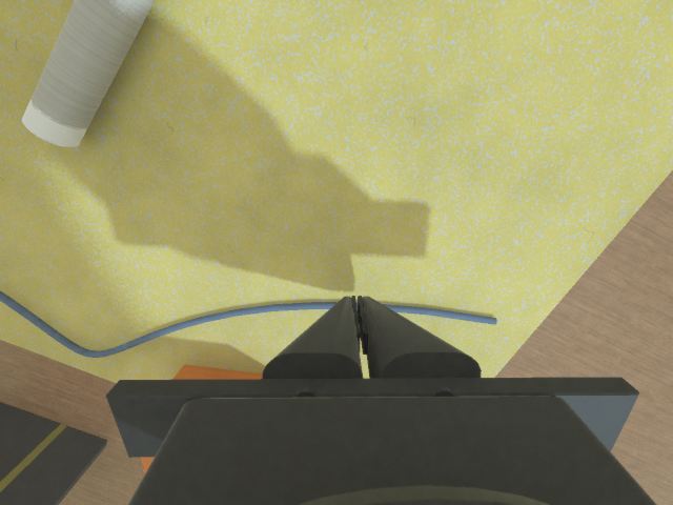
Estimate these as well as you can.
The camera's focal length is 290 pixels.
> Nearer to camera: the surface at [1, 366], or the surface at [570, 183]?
surface at [570, 183]
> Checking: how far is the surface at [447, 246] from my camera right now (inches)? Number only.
5.2
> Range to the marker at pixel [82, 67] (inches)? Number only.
4.0
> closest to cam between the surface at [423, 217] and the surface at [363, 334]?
surface at [363, 334]
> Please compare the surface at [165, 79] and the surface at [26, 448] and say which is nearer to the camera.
surface at [165, 79]
